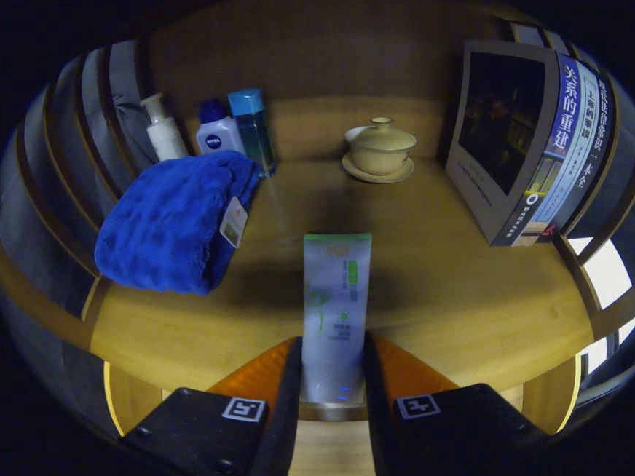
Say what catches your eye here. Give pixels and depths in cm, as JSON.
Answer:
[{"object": "white pump bottle", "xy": [163, 129], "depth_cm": 24.0}, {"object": "folded blue towel", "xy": [174, 222], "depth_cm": 17.3}, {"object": "blue cap", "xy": [210, 111], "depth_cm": 22.9}, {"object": "saucer", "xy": [379, 178], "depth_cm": 27.4}, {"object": "wooden countertop", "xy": [443, 295], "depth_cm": 16.9}, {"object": "blue bottle", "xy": [254, 127], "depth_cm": 24.1}]

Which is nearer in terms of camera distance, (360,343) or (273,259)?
(360,343)

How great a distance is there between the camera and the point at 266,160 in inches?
11.31

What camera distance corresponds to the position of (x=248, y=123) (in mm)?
236

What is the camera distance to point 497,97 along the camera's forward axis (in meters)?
0.140

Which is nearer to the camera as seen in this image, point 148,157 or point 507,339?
point 507,339

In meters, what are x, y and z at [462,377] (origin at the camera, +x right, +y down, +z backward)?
(0.102, 0.113, -0.117)

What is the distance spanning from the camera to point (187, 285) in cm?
16.2

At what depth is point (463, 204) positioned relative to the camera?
0.250 metres

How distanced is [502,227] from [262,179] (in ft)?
0.965

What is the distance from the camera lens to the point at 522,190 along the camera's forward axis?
14.2 cm

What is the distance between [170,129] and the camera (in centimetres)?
24.9

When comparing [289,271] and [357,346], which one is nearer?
[357,346]

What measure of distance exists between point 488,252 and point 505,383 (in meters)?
0.147

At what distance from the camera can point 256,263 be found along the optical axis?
0.208 m

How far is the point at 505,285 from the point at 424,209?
0.130 metres

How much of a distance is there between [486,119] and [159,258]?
34.2cm

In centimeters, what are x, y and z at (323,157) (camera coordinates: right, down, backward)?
(0.8, -13.9, -34.2)
